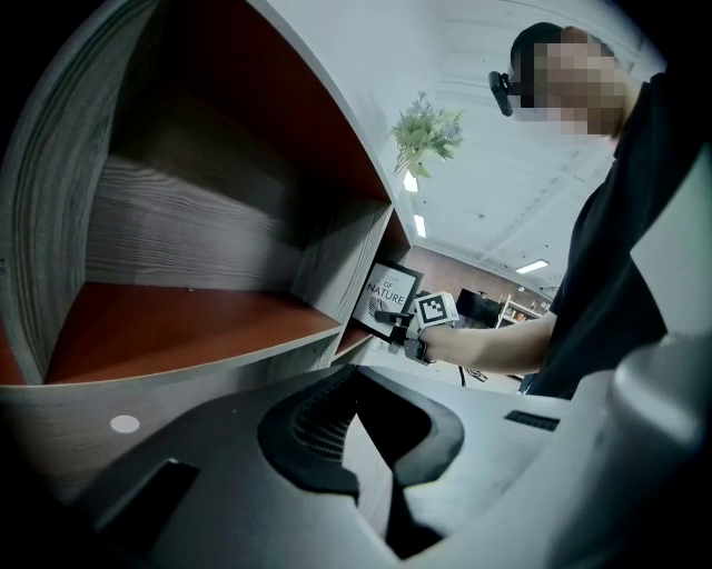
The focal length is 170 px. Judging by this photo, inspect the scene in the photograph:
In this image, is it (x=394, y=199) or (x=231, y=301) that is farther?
(x=394, y=199)

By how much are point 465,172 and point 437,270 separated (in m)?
2.814

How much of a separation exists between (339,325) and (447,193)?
3.062 meters

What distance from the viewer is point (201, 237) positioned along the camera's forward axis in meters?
0.149

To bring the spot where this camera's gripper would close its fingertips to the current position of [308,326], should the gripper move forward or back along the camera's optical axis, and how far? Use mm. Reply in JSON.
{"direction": "forward", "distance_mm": 98}

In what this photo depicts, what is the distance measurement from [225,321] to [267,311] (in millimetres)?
61

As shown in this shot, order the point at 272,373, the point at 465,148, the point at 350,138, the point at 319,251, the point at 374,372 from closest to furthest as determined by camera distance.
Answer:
the point at 374,372
the point at 350,138
the point at 319,251
the point at 272,373
the point at 465,148

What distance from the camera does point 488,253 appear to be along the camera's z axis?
11.659 feet

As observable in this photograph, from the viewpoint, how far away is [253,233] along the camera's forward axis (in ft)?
0.674

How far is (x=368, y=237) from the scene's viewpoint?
246 millimetres

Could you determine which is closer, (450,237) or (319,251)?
(319,251)

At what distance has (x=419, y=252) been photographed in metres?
4.449

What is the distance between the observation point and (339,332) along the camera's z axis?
257 millimetres

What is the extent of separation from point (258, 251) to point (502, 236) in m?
3.962

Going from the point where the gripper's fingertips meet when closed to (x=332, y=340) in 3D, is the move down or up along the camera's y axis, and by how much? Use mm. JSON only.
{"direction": "down", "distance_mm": 36}

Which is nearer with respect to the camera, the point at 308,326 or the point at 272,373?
the point at 308,326

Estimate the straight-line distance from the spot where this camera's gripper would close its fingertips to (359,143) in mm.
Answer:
184

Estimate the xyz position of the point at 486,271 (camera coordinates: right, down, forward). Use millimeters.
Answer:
(3383, -340, 3709)

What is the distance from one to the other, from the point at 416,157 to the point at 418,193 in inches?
117.09

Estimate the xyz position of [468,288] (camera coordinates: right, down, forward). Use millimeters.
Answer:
(2921, 93, 3874)

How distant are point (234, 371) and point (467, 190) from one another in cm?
308.0

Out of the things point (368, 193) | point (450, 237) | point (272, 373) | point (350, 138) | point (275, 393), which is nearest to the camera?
point (275, 393)

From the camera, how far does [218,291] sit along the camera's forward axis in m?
0.184

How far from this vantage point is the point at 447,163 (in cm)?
177.9

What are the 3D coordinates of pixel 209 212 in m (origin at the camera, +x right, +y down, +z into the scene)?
(-0.165, -0.082, 0.147)

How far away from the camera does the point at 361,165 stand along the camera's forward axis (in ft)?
0.537

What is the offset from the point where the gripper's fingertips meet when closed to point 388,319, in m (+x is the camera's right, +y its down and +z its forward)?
(0.073, 0.032, 0.295)
